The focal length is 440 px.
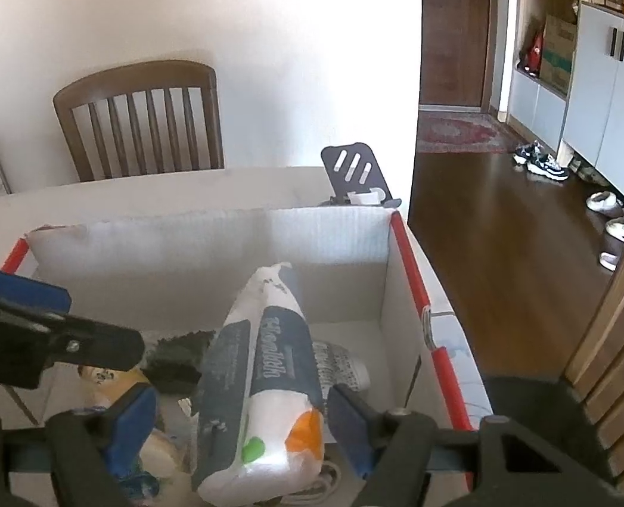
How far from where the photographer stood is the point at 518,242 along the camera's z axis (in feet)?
5.67

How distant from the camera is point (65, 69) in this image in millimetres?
1010

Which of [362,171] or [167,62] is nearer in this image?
[362,171]

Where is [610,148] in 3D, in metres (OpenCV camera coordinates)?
(1.479, -0.531, 1.770)

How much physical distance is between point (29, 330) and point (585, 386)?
79.5 centimetres

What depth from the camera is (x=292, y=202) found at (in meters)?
0.51

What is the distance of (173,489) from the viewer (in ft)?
0.64

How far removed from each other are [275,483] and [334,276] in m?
0.19

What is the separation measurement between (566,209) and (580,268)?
0.47 m

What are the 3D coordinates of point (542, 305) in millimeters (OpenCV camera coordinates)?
(839, 167, 1441)

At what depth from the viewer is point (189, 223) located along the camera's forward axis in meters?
0.30

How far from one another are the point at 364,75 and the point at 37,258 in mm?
1051

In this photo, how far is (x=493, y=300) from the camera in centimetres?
145.9

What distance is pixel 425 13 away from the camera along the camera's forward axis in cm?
244.8

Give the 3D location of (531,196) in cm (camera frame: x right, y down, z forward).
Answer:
(110.6, -29.8, 202.4)

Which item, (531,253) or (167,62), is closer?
(167,62)

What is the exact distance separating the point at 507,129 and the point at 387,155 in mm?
1798

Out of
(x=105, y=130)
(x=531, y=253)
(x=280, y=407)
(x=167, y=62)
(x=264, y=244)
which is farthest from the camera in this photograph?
(x=531, y=253)

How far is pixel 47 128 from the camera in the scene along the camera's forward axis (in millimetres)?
1105

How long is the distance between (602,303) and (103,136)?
1236mm

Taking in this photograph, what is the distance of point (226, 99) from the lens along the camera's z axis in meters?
1.15

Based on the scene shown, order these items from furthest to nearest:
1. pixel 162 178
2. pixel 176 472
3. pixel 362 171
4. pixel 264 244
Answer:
pixel 162 178
pixel 362 171
pixel 264 244
pixel 176 472

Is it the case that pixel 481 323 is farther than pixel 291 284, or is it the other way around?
pixel 481 323
